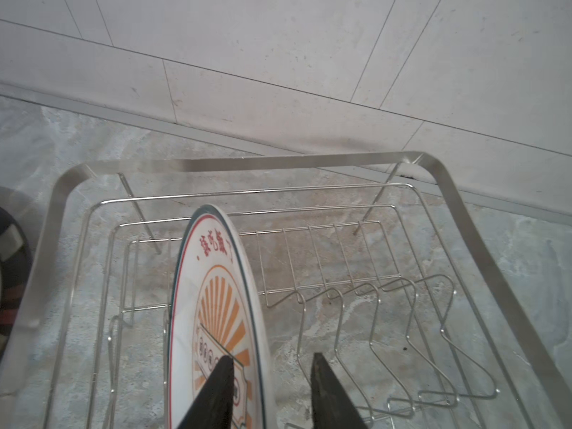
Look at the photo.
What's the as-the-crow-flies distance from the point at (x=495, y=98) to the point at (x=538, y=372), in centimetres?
The distance is about 26.5 centimetres.
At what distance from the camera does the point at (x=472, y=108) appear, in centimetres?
31.0 centimetres.
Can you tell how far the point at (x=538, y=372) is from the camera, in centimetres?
About 15.7 centimetres.
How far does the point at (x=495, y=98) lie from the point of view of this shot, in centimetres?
I'd say 29.9 centimetres.
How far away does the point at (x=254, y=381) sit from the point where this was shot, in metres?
0.077 metres.
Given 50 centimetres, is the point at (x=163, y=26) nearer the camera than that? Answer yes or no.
yes
